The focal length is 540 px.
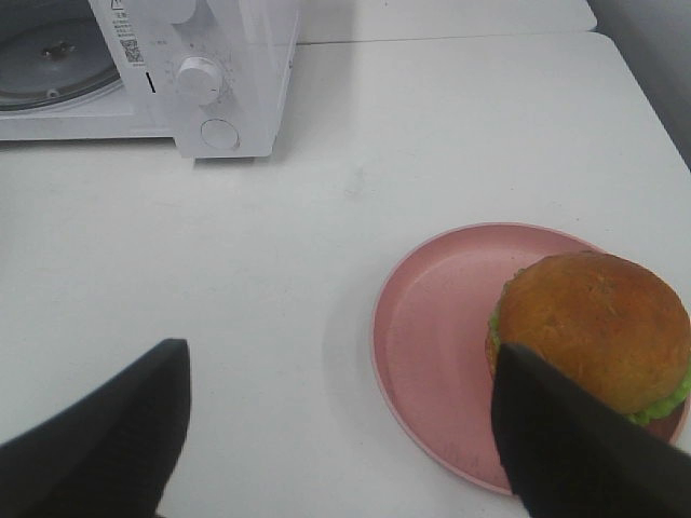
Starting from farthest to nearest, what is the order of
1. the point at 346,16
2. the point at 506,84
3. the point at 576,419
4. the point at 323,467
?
1. the point at 346,16
2. the point at 506,84
3. the point at 323,467
4. the point at 576,419

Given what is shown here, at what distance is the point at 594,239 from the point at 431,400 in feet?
0.676

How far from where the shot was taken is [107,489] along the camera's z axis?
77mm

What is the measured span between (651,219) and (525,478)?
42.7 centimetres

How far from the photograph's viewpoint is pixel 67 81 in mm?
563

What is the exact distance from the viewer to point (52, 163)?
0.571 m

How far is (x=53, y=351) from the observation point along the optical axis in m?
0.420

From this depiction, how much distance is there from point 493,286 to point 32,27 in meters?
0.609

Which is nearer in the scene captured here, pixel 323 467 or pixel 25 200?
pixel 323 467

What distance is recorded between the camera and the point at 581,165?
0.512m

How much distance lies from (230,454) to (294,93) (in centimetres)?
40.8

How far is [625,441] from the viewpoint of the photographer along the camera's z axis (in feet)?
0.268

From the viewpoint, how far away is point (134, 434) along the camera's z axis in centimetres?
8.7

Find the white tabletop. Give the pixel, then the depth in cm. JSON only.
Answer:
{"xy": [432, 130], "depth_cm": 56.2}

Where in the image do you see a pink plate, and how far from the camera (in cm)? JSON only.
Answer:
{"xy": [432, 336], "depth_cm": 39.4}

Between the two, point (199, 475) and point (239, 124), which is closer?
point (199, 475)

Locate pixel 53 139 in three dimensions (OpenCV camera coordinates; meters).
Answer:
(-0.298, -0.101, 0.554)

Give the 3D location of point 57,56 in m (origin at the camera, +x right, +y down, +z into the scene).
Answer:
(-0.316, -0.200, 0.597)

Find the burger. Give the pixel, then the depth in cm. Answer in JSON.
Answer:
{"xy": [593, 329], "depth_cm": 27.7}

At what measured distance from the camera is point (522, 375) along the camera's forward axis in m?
0.106
